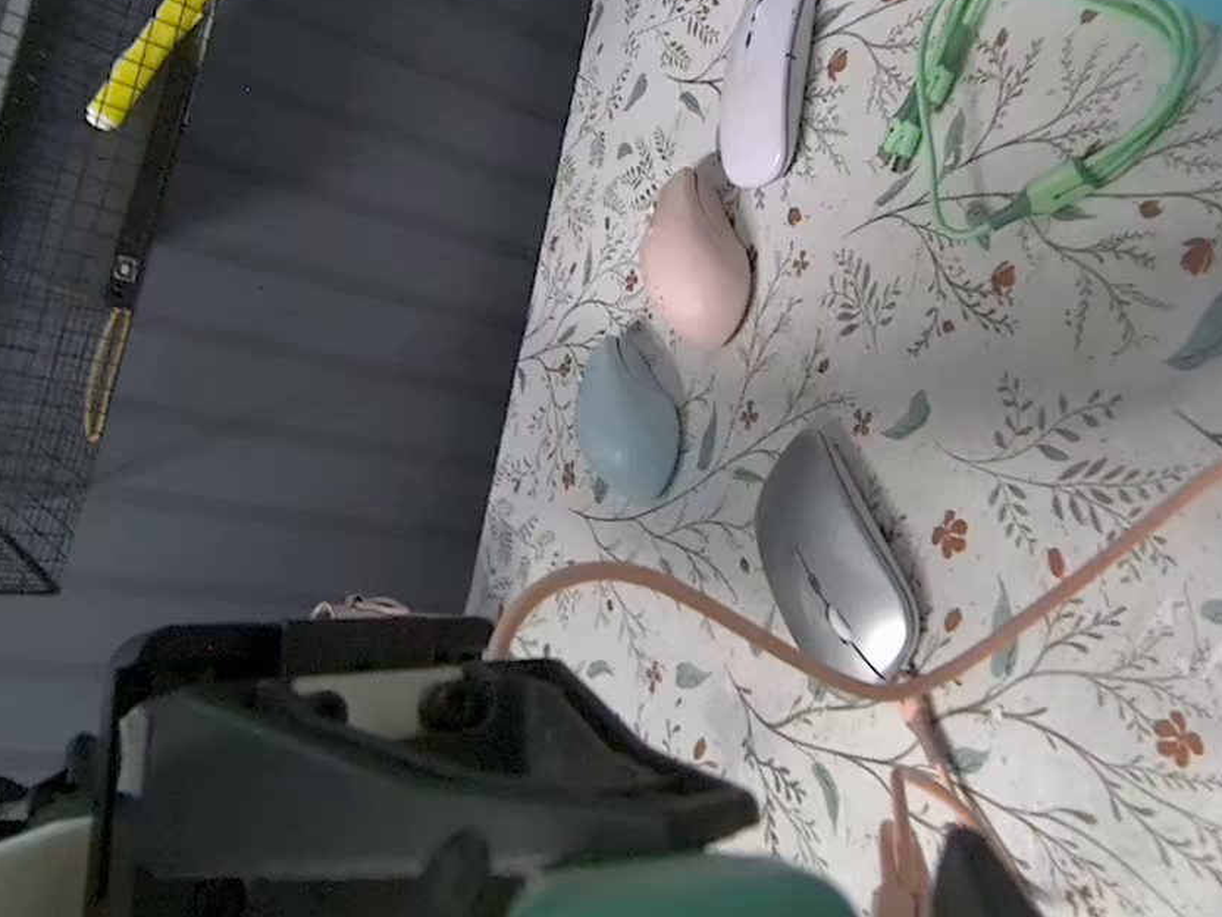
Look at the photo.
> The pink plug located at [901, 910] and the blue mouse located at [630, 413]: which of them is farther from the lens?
the blue mouse
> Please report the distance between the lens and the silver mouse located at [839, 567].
about 40 centimeters
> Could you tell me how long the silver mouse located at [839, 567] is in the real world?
about 10 centimeters
